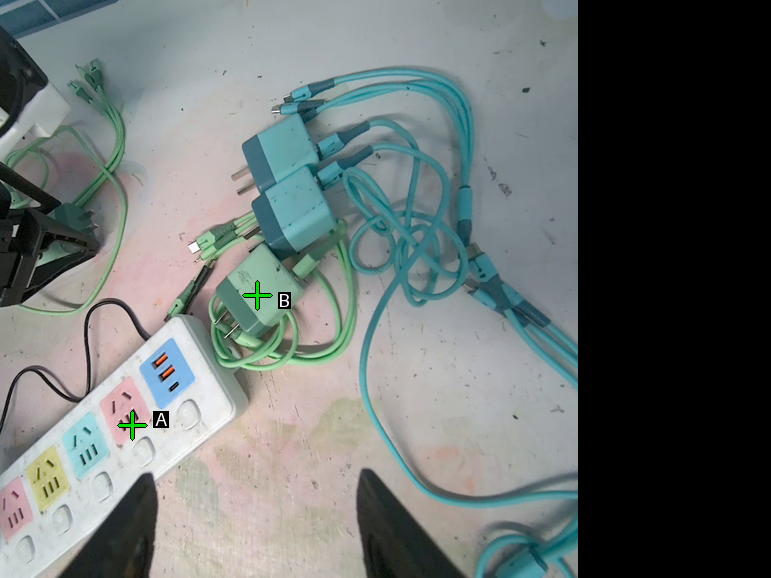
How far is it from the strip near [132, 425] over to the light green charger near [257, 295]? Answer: 124mm.
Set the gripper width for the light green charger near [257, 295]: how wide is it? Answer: 45mm.
